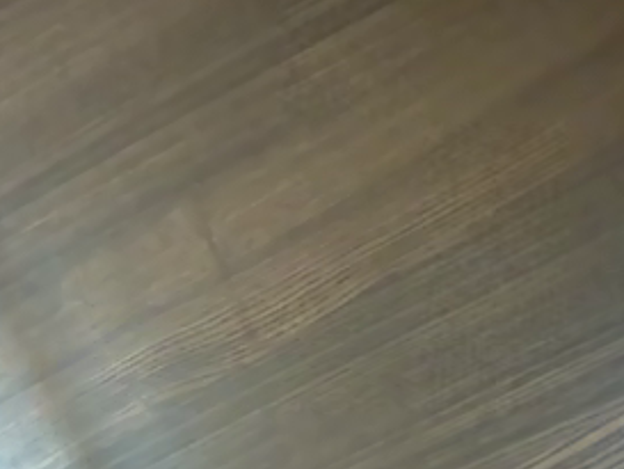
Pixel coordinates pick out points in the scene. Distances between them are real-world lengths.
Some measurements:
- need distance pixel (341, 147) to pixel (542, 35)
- 12.9 cm.
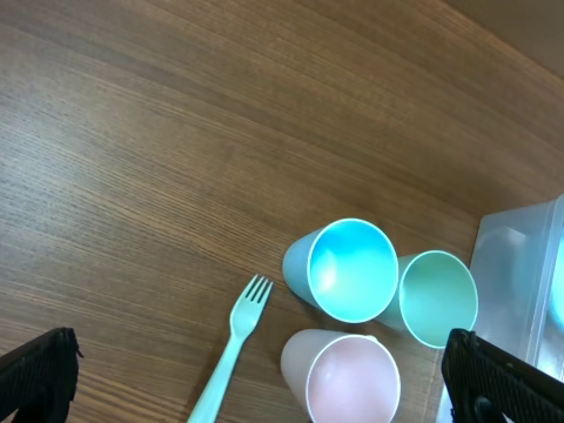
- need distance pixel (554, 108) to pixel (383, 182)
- 28.0 cm.
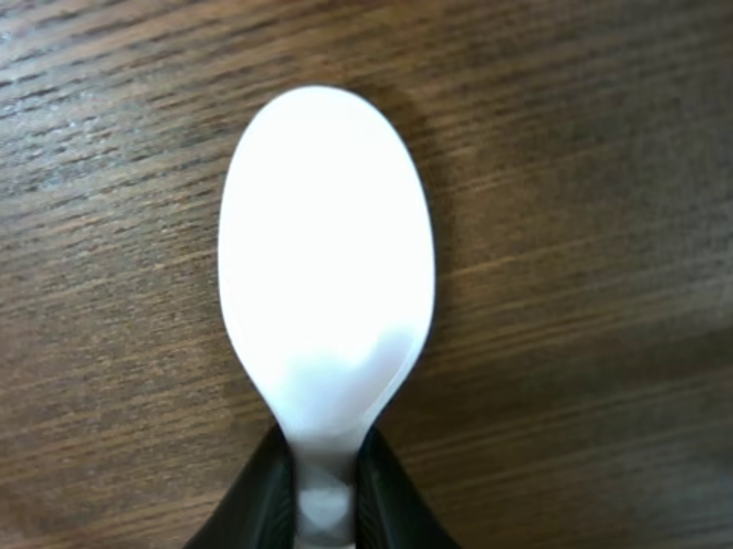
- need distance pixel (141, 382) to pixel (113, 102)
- 4.8 cm.
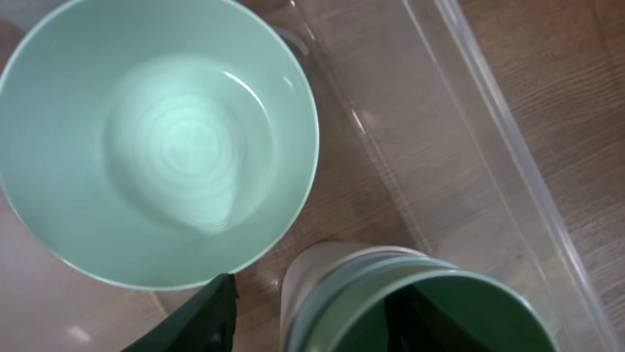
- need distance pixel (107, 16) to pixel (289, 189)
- 10.4 cm.
